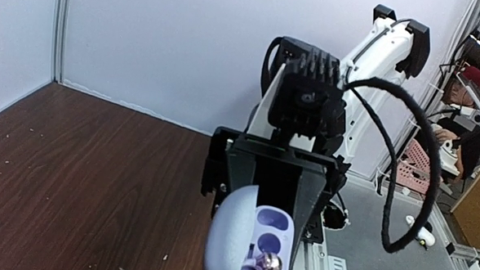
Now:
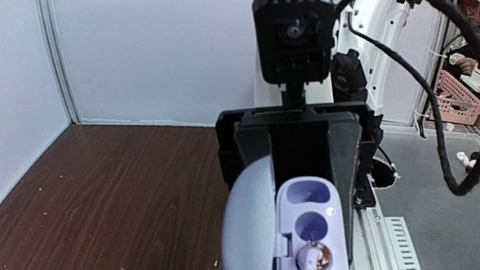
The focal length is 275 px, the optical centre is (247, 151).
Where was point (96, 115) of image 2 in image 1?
[80, 81]
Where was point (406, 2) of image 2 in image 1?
[403, 72]
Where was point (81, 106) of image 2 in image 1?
[68, 68]
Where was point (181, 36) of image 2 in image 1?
[188, 34]
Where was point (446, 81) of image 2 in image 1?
[414, 149]
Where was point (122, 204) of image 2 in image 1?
[86, 175]
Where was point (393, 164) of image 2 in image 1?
[346, 211]
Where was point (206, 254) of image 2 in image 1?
[158, 247]
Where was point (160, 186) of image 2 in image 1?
[126, 170]
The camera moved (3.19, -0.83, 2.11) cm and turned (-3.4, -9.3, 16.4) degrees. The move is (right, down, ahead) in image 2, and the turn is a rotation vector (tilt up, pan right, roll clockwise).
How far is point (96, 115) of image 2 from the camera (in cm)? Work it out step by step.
In image 1: (80, 81)
Lens distortion: too large to triangulate
Depth ≈ 75.6 cm
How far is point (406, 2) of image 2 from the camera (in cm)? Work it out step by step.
In image 1: (403, 72)
Lens distortion: too large to triangulate
Depth ≈ 32.6 cm
